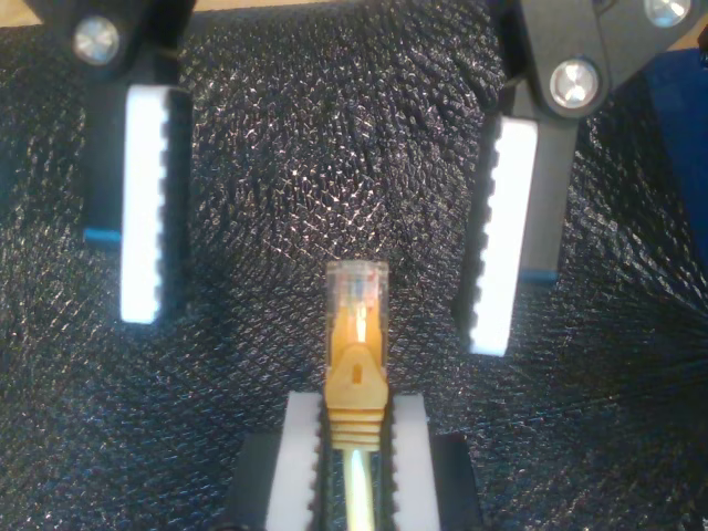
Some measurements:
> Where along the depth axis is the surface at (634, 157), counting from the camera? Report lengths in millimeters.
495 millimeters.
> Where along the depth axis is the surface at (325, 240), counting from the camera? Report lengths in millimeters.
466 millimeters.
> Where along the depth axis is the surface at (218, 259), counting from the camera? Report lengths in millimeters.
458 millimeters.
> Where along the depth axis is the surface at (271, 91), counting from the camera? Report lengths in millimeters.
499 millimeters.
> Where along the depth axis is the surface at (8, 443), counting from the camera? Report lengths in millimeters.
420 millimeters.
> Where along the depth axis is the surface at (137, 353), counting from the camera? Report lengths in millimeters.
437 millimeters.
